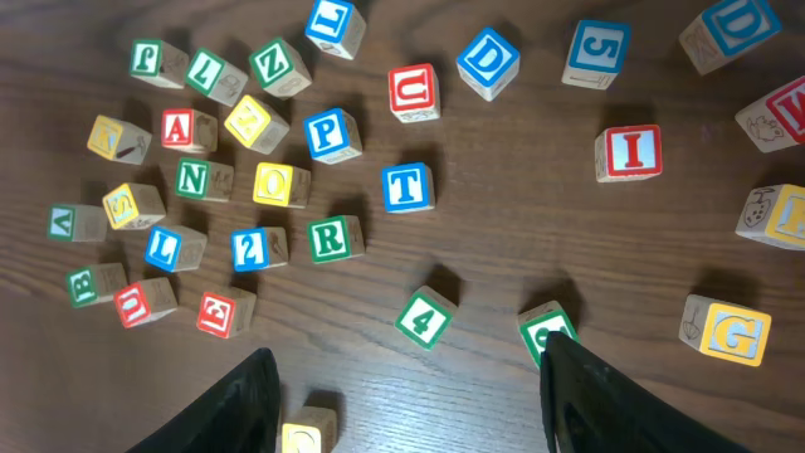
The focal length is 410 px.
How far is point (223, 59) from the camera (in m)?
0.313
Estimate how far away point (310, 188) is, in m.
0.325
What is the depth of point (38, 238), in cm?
39.8
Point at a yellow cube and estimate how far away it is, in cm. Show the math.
Pixel: (255, 125)
Edges: (242, 144), (269, 108)
Apparent size = sqrt((269 - 242)^2 + (144 - 108)^2) = 45 px
Actual size ≈ 3.4 cm
Depth = focal length * actual size / apparent size = 410 * 3.4 / 45 = 31.0 cm
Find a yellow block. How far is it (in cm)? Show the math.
Pixel: (736, 326)
Edges: (729, 359), (741, 309)
Apparent size = sqrt((741 - 729)^2 + (359 - 309)^2) = 51 px
Actual size ≈ 2.9 cm
Depth = focal length * actual size / apparent size = 410 * 2.9 / 51 = 23.3 cm
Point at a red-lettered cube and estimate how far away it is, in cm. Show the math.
Pixel: (627, 145)
Edges: (626, 127), (629, 180)
Apparent size = sqrt((629 - 626)^2 + (180 - 127)^2) = 53 px
Actual size ≈ 3.2 cm
Depth = focal length * actual size / apparent size = 410 * 3.2 / 53 = 24.8 cm
